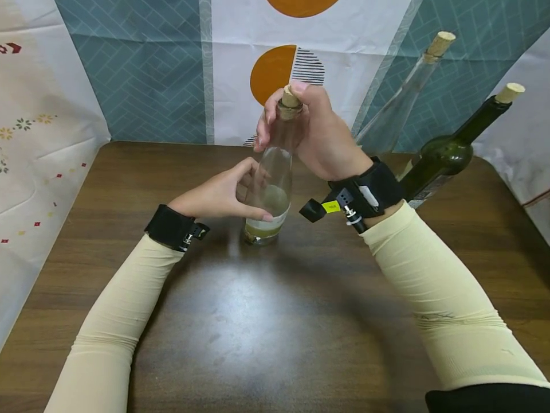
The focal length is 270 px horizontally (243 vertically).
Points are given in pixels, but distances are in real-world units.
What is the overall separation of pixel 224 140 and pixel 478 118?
0.485 m

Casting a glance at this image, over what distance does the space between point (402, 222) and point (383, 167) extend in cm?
7.3

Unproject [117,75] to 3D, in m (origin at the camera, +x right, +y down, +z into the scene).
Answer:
(-0.313, -0.287, 0.505)

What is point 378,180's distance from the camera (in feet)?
0.999

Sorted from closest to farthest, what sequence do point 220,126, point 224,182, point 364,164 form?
point 364,164 → point 224,182 → point 220,126

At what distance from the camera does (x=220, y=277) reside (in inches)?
19.18

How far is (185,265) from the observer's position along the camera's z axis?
1.600 feet

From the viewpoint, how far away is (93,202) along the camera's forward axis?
0.529 m

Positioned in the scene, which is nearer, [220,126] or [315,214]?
[315,214]

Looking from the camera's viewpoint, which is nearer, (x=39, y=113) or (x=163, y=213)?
(x=163, y=213)

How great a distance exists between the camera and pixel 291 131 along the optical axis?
315 millimetres

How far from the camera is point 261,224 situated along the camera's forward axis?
1.495 feet

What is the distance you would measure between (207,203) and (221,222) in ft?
0.516

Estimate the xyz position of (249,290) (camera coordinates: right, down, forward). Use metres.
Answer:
(-0.047, 0.165, 0.479)

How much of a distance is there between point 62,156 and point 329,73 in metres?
0.637

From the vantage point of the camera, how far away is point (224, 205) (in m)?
0.389

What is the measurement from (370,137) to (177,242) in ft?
1.287

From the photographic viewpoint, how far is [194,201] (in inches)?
15.17

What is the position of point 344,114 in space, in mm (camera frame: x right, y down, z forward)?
(153, -228, 627)

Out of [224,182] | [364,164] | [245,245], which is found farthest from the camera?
[245,245]

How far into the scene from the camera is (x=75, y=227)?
0.491 m

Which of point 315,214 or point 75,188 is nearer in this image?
point 315,214

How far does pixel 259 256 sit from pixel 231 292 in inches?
3.70
